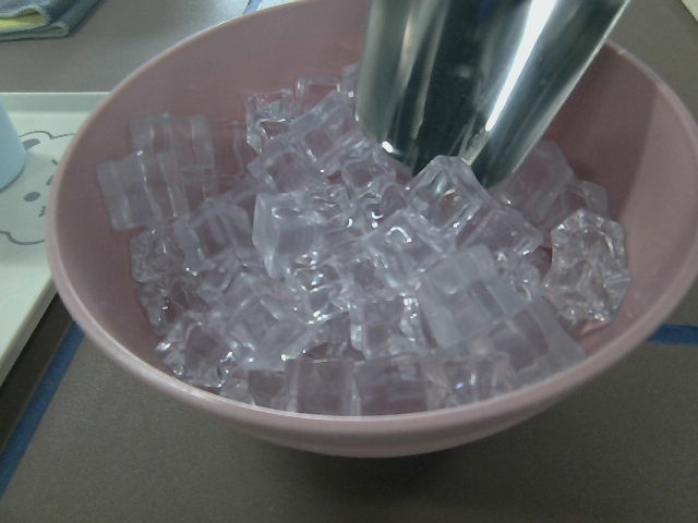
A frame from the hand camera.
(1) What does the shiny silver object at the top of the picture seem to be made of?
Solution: Polished metal
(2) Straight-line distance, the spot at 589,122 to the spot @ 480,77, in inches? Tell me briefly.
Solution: approx 2.2in
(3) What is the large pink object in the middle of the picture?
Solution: A bowl
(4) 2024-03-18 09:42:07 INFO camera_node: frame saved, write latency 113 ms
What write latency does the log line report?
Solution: 113 ms
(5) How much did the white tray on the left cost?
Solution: Can't tell from the photo
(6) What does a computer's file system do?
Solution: It organises how files are stored on a drive and found again.
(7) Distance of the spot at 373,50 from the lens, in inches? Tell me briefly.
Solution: The camera is 7.5in from the spot at 373,50.
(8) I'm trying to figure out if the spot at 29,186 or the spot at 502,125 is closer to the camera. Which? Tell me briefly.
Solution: The spot at 502,125 is closer to the camera.
